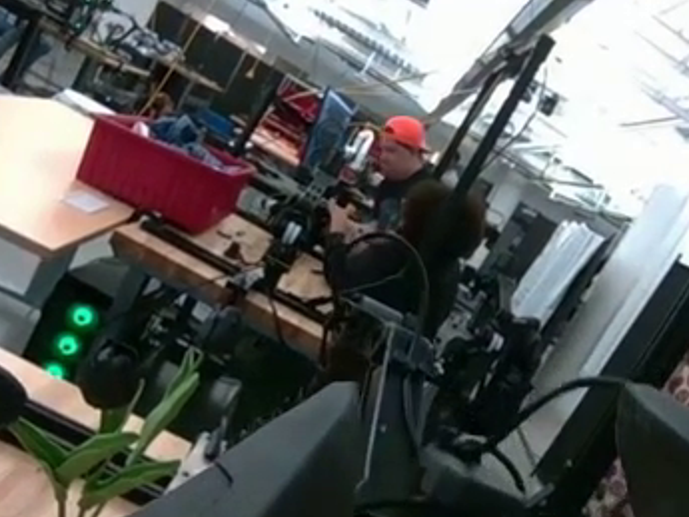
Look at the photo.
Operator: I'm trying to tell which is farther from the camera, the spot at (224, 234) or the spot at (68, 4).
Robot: spot at (68, 4)
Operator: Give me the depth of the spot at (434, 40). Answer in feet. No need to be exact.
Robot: 17
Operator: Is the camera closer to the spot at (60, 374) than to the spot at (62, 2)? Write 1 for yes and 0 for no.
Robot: 1
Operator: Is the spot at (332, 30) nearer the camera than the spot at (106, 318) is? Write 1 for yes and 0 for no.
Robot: 0
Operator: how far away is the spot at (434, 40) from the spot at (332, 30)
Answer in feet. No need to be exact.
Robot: 3
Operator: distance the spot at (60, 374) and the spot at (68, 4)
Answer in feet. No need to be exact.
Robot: 12
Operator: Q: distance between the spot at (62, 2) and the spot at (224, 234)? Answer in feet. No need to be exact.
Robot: 12
